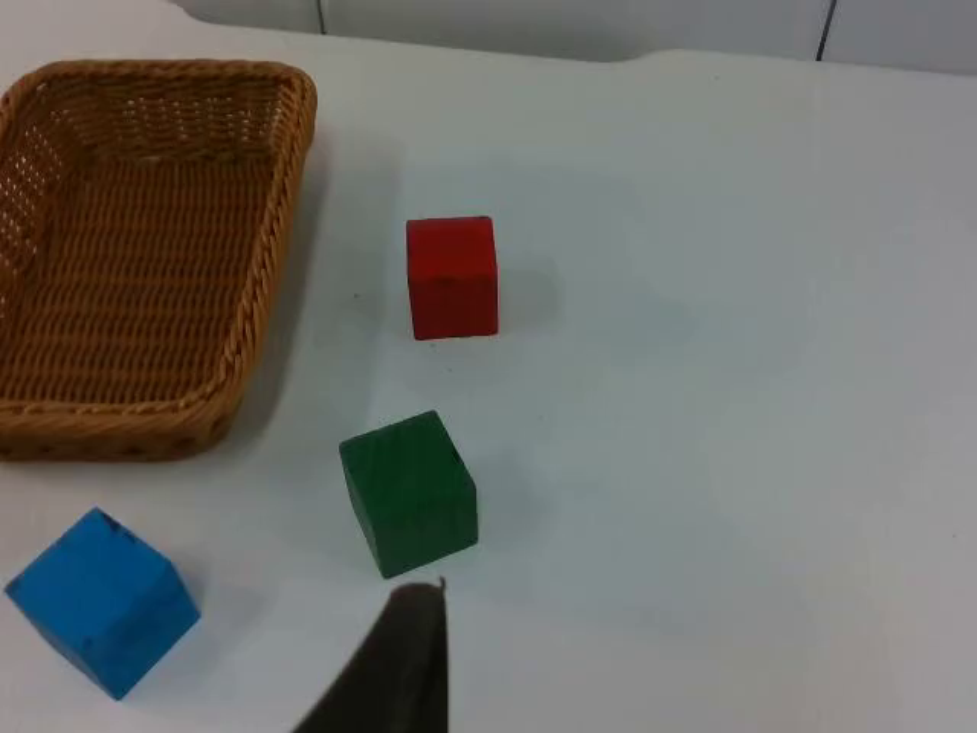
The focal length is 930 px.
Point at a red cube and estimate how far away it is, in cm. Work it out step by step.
Position in the image: (451, 277)
Opposite edges: (449, 219), (456, 336)
Size in pixels = √((456 − 449)² + (336 − 219)²) = 117 px
Real size ≈ 6.6 cm
Depth = focal length × real size ÷ size in pixels = 930 × 6.6 ÷ 117 = 52.5 cm
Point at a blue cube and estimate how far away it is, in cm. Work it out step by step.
Position in the image: (103, 599)
Opposite edges: (52, 544), (163, 655)
Size in pixels = √((163 − 52)² + (655 − 544)²) = 157 px
Real size ≈ 6.8 cm
Depth = focal length × real size ÷ size in pixels = 930 × 6.8 ÷ 157 = 40.3 cm
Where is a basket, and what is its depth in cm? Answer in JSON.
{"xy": [258, 304], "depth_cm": 46.4}
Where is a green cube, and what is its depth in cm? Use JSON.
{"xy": [408, 492], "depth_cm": 40.9}
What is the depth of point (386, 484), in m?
0.411
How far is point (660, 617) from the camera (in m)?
0.423
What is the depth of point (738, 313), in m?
0.543
